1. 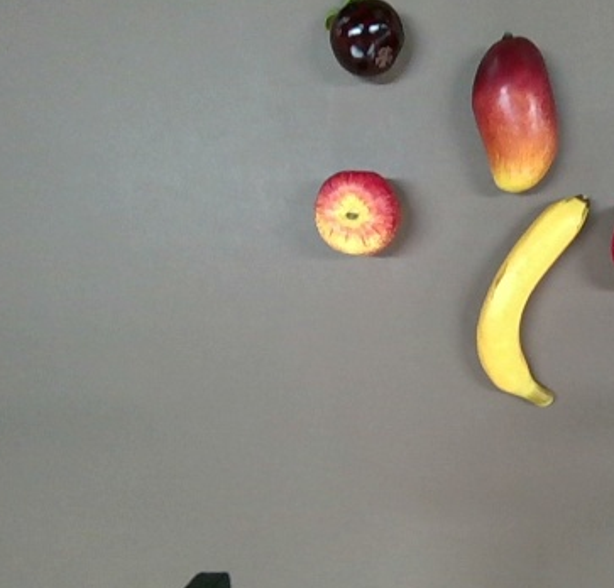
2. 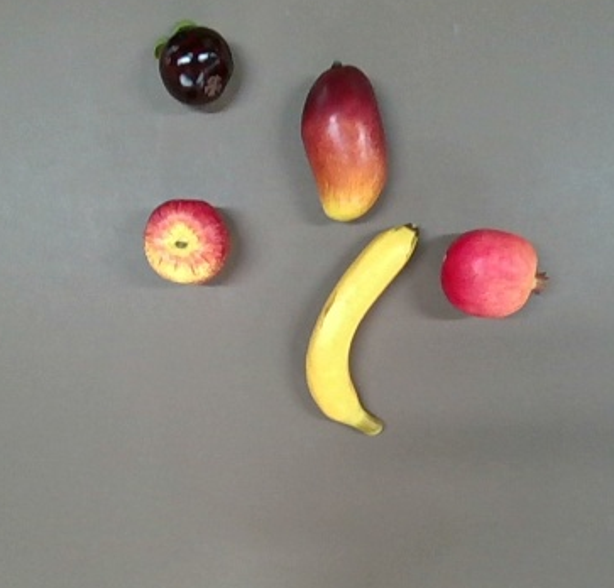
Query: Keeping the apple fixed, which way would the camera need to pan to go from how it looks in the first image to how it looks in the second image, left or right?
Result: Right.
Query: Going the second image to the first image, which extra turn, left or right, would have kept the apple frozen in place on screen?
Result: Right.
